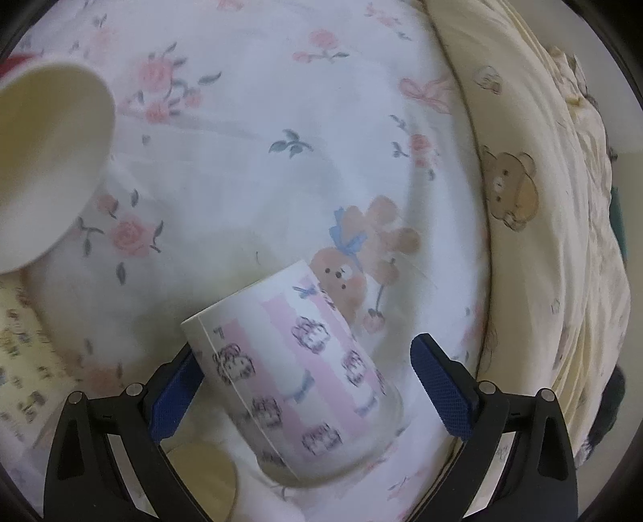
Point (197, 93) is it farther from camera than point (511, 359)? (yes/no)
no
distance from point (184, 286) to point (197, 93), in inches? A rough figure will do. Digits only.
4
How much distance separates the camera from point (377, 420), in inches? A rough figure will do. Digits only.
3
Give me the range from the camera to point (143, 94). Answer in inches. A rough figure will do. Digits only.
3
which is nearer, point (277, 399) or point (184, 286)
point (277, 399)
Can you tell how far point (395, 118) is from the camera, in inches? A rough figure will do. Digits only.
5
